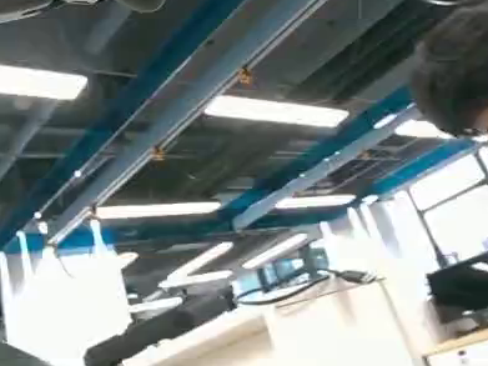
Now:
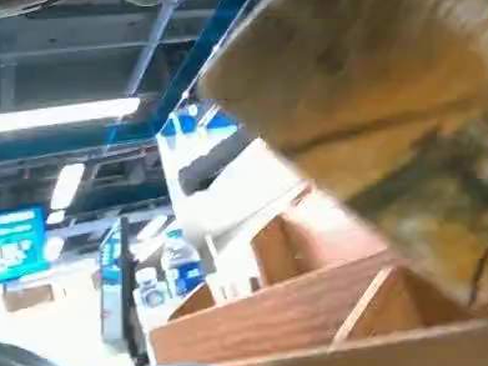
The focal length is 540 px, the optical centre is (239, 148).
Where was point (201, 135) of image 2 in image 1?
[51, 255]
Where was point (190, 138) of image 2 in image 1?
[38, 257]
